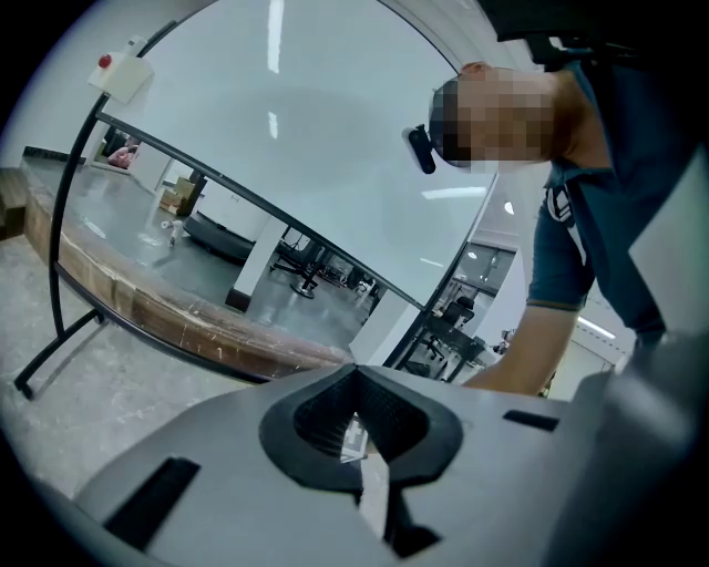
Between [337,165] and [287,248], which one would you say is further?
[287,248]

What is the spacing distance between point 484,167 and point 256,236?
1570 millimetres

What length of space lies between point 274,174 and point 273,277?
148.4 cm

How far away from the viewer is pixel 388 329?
97.0cm

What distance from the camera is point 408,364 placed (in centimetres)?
136.5

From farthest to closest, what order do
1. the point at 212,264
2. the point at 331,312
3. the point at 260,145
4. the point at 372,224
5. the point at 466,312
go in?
the point at 466,312, the point at 331,312, the point at 212,264, the point at 372,224, the point at 260,145

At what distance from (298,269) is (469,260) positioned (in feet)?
18.66

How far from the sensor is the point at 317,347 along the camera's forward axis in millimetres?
962

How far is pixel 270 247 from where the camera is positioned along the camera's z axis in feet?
2.61

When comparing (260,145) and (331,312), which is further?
(331,312)

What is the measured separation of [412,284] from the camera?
512 mm

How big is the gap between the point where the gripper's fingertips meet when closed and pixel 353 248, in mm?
318

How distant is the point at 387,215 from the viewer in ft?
1.32

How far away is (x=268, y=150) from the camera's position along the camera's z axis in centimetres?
25.4

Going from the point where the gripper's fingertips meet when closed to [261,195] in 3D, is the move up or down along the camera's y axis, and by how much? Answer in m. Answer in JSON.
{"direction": "up", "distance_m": 0.227}

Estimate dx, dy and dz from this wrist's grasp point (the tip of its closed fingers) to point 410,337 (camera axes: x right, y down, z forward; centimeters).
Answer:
(20.5, 15.0, 48.7)

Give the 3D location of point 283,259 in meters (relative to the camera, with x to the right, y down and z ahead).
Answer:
(-1.016, -0.344, 2.273)

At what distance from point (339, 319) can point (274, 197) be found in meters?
1.44

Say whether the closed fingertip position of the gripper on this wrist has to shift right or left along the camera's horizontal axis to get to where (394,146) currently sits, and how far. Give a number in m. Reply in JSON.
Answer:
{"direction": "right", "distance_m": 0.095}

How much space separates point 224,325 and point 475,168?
1.22m

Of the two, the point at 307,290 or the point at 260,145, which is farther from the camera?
the point at 307,290

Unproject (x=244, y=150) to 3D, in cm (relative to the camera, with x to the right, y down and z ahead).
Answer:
(-21.1, -25.8, 23.5)

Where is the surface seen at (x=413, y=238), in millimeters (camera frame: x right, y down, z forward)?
(173, -130, 458)

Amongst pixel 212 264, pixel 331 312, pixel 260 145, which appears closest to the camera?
pixel 260 145

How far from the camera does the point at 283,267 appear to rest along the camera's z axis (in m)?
1.93

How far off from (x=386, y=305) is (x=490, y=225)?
5.29m

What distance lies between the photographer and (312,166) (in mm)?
299
